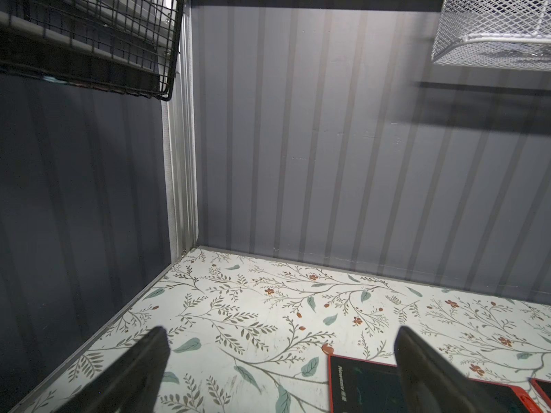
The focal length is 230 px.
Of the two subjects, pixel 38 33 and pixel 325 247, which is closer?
pixel 38 33

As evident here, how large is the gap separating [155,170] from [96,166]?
0.386 ft

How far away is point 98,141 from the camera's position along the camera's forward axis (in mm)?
320

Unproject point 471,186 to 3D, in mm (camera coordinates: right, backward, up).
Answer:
(349, -405, 34)

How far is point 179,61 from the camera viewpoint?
42.2 centimetres

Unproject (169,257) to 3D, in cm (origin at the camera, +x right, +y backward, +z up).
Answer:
(-23.0, -50.8, -10.4)

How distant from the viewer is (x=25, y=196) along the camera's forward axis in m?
0.247

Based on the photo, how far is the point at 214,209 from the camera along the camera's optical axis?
20.36 inches

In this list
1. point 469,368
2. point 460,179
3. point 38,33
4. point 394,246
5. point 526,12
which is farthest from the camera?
point 394,246

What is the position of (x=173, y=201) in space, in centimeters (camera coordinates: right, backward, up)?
(-21.0, -48.3, 1.0)

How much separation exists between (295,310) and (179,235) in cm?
30.3

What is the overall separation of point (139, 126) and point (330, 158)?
1.100ft

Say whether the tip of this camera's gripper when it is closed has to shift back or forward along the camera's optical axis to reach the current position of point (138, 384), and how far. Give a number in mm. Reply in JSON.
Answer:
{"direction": "back", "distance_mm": 17}

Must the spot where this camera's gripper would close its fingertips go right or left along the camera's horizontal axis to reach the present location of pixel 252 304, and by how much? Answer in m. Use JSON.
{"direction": "left", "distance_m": 0.036}

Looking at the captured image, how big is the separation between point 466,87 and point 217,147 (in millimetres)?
446

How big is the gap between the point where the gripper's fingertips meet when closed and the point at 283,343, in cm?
23.0

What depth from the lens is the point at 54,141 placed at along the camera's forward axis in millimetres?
268

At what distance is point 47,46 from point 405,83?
0.440 meters

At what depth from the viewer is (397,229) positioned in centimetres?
45.2

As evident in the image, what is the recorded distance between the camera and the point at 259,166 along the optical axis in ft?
1.539

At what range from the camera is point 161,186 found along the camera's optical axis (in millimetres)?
454

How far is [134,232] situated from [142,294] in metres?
0.099

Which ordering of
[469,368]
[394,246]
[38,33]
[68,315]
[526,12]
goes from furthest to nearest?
1. [394,246]
2. [68,315]
3. [469,368]
4. [526,12]
5. [38,33]

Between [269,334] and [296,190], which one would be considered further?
[296,190]

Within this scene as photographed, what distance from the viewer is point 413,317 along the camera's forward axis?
0.349 m

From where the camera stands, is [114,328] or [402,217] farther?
[402,217]

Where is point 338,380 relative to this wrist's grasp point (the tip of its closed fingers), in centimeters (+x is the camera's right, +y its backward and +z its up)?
(6.8, -15.9, -12.9)
